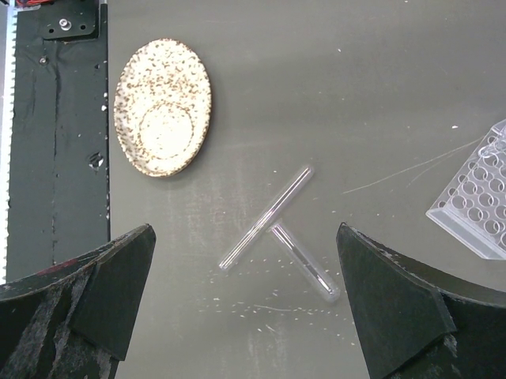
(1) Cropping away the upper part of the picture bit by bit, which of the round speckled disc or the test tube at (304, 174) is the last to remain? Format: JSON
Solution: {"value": "the test tube"}
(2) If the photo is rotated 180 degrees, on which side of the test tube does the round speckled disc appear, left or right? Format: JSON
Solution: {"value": "right"}
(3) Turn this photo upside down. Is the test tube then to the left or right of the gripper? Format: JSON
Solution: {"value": "left"}
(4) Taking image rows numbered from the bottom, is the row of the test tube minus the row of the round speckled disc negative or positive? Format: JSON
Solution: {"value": "negative"}
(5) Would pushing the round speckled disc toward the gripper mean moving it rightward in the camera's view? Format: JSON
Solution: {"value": "yes"}
